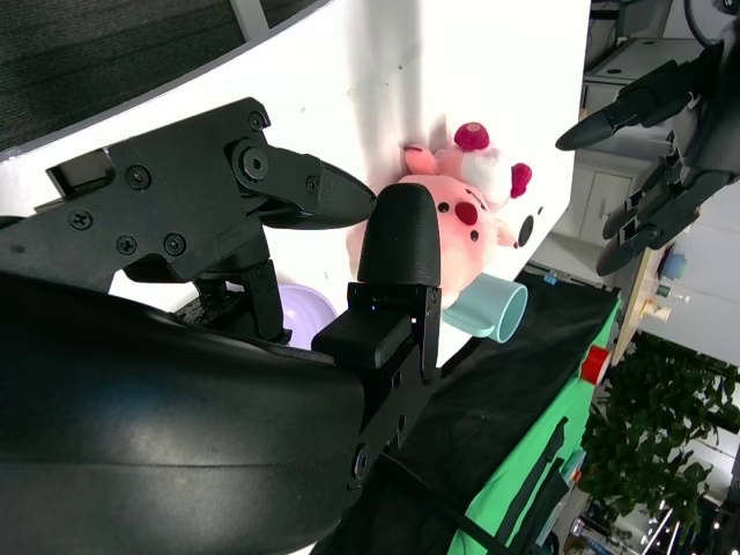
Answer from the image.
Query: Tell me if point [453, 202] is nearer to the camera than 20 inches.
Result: yep
